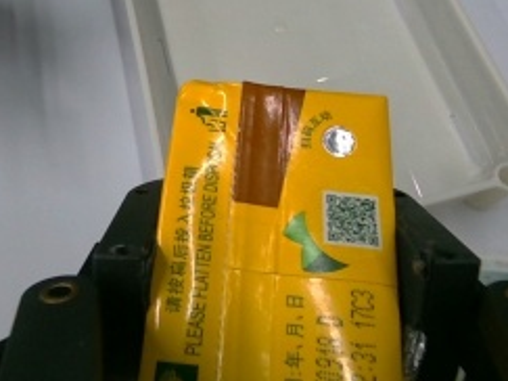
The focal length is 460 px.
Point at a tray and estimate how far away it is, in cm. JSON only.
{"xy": [302, 7], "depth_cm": 34.0}
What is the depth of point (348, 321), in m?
0.075
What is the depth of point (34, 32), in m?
0.357
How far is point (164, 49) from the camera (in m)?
0.334
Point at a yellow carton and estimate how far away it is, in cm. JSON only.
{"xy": [272, 346], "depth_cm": 7.4}
